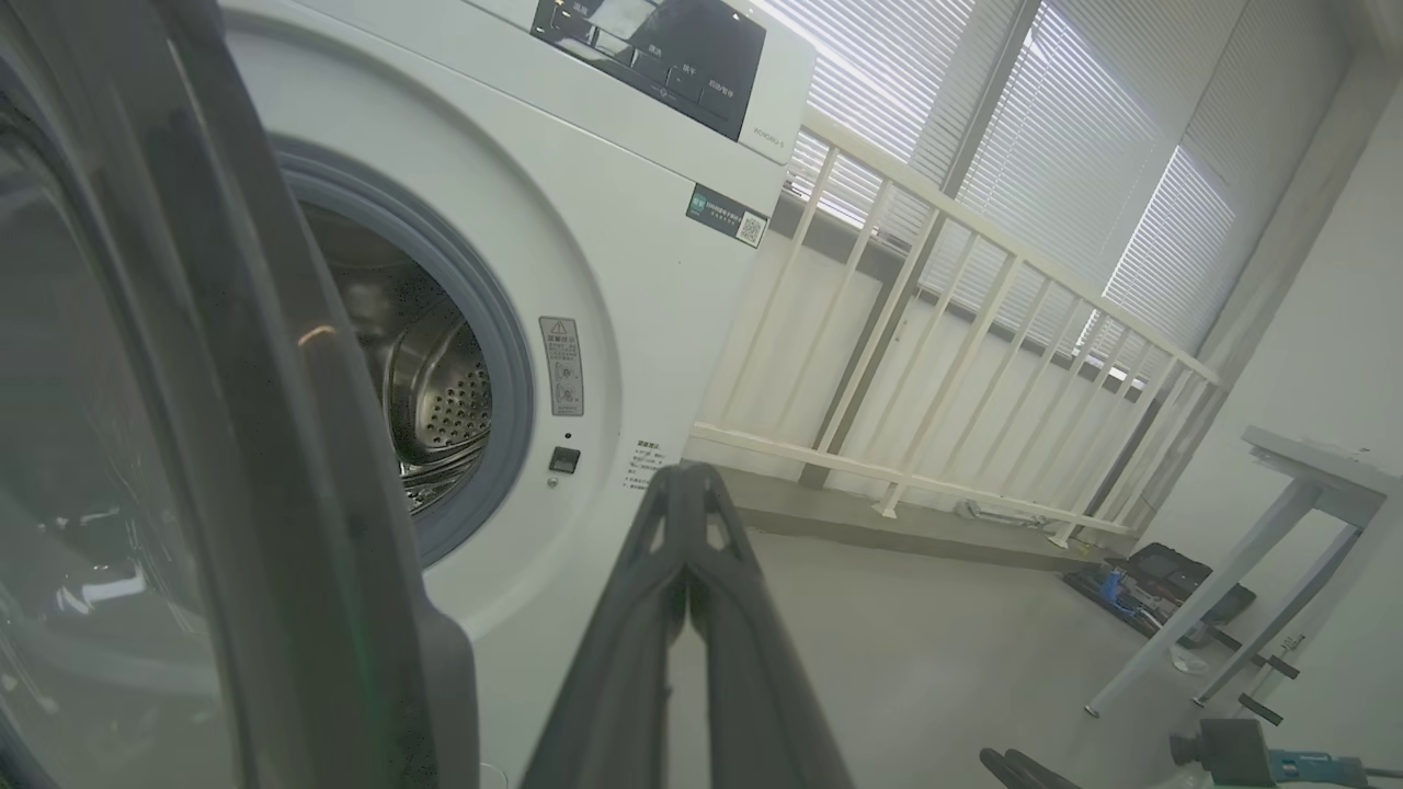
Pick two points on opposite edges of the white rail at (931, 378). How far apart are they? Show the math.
Real span ~ 68.7 cm
Edges: (870, 479), (1018, 240)
Span in pixels = sqrt((1018 - 870)**2 + (479 - 240)**2) = 281 px
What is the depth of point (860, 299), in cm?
126.0
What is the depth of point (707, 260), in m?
0.377
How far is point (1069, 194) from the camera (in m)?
1.398
